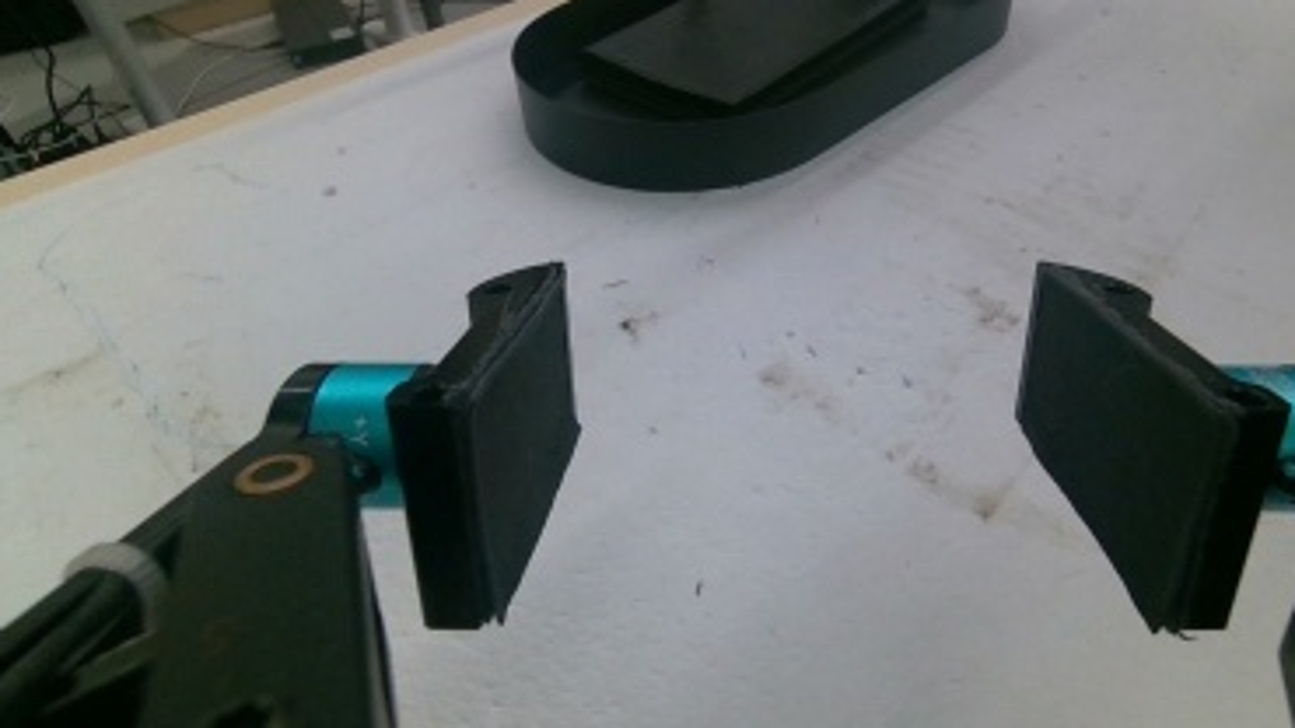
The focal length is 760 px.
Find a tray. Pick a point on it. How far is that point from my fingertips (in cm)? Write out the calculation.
Where the fingertips would meet: pixel (796, 358), depth ~ 11.4 cm
Tray: pixel (691, 166), depth ~ 29.2 cm
Ahead = object depth - fingertip depth = 29.2 - 11.4 = 17.8 cm
Right of the fingertips ~ -2.5 cm
Down from the fingertips ~ -6.2 cm
Distance = sqrt(ahead**2 + right**2 + down**2) = sqrt(17.8**2 + (-2.5)**2 + (-6.2)**2) = 19.0 cm
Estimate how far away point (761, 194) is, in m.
0.297
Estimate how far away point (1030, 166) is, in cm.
30.8
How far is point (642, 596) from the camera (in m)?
0.176
